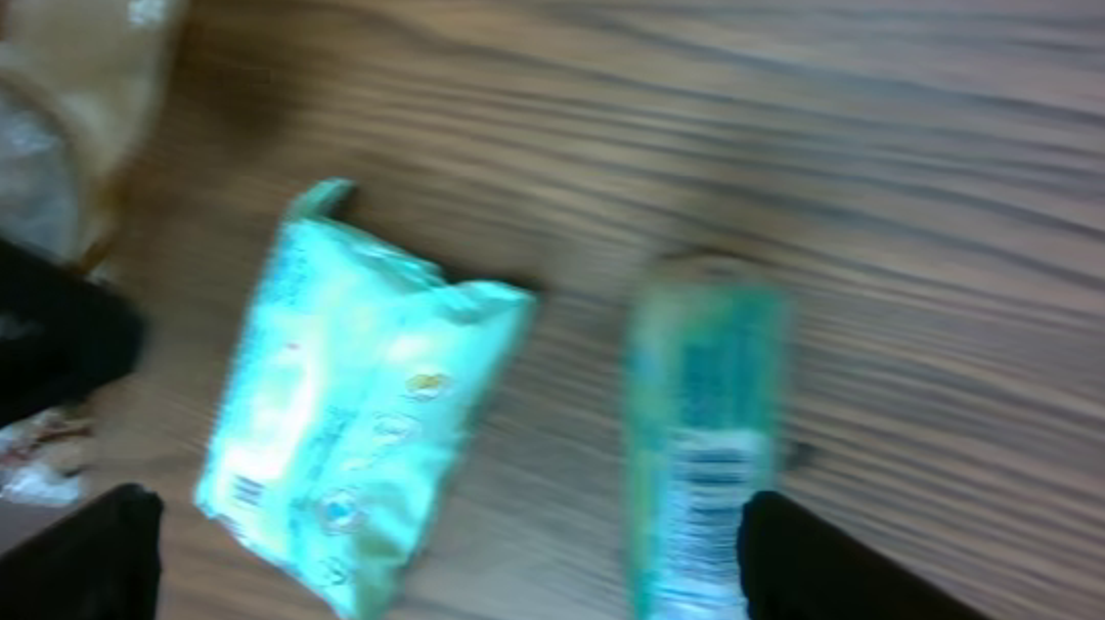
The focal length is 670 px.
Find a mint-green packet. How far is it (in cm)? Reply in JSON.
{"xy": [377, 344], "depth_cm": 16.9}
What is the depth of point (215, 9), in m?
0.214
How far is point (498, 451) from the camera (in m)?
0.194
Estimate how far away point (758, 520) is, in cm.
9.0
